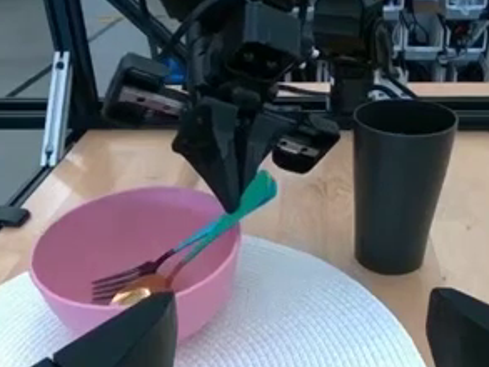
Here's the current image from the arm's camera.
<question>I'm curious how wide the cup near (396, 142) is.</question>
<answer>66 mm.</answer>
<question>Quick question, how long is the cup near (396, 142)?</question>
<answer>141 mm.</answer>
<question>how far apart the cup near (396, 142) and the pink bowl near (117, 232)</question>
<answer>225 mm.</answer>
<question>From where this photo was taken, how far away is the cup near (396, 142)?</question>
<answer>385 mm.</answer>
